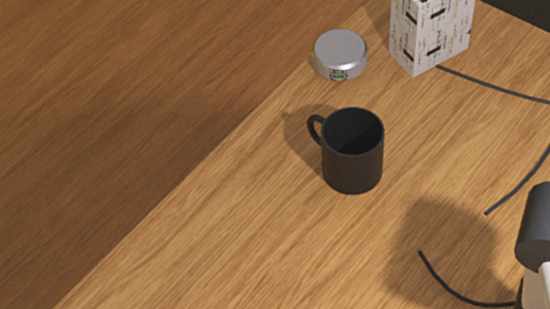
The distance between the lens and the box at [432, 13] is 1.3 m.
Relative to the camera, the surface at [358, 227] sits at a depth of 1.3 m.
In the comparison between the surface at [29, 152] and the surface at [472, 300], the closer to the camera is the surface at [472, 300].
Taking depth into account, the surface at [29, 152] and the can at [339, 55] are 1.1 m apart.
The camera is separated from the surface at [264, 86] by 2.4 m.
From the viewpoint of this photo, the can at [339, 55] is 1.4 m away.
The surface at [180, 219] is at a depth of 1.3 m.
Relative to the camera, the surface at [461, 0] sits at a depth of 1.3 m.
